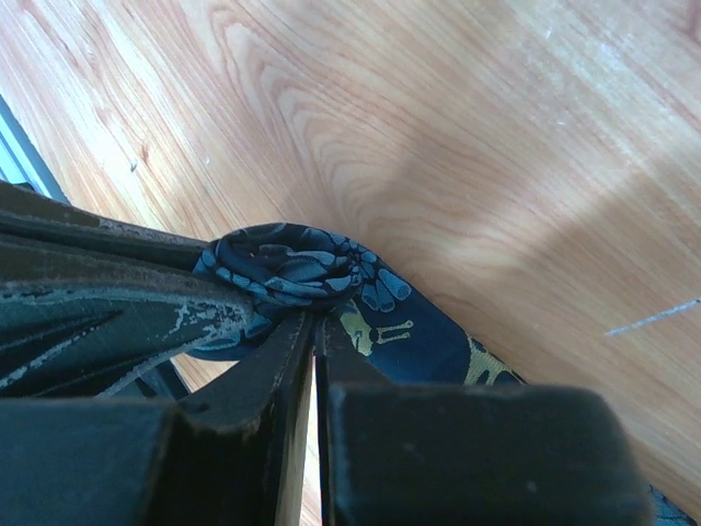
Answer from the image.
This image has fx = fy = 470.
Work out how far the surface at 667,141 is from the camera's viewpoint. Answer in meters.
Somewhere near 0.104 meters.
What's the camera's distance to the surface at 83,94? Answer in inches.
It's roughly 9.3 inches from the lens.
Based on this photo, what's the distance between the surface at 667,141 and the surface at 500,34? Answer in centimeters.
Close to 4.6 centimeters.
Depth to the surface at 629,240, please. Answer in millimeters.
Its depth is about 114 millimeters.
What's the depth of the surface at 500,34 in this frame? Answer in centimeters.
About 11.7 centimeters.
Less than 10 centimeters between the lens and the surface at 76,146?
No
